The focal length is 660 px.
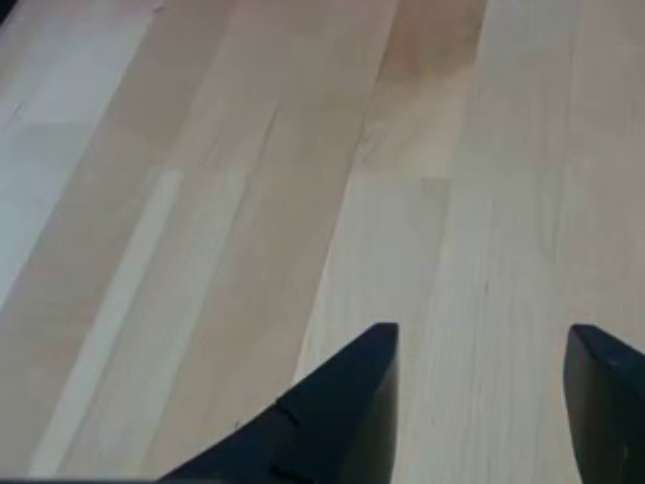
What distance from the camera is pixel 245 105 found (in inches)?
13.53

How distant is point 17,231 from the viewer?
1.101 ft

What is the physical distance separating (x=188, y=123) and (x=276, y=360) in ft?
0.465

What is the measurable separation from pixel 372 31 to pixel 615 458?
304 mm

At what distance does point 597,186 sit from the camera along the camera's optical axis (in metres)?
0.267

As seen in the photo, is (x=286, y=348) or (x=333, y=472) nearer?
(x=333, y=472)

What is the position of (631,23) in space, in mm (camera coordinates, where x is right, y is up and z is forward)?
(153, 109, 308)

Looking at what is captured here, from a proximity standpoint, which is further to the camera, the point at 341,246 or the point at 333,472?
the point at 341,246

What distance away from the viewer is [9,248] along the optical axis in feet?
1.087

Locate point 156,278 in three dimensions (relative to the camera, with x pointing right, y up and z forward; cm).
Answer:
(-7.0, -1.6, 30.1)

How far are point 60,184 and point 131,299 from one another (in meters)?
0.083

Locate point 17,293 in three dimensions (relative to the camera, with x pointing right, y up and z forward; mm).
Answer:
(-133, -23, 316)

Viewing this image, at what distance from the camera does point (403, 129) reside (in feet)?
1.015

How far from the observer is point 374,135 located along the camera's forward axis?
312 millimetres

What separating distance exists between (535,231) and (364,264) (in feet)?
0.238

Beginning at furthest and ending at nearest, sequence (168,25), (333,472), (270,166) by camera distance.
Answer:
(168,25) → (270,166) → (333,472)

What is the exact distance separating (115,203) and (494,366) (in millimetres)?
195

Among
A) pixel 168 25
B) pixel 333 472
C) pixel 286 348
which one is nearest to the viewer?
pixel 333 472

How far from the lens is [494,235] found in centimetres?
26.7

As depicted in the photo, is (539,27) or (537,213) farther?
(539,27)

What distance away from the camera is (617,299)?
0.239m

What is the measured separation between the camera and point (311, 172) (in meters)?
0.310

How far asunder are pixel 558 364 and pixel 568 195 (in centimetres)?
7.6
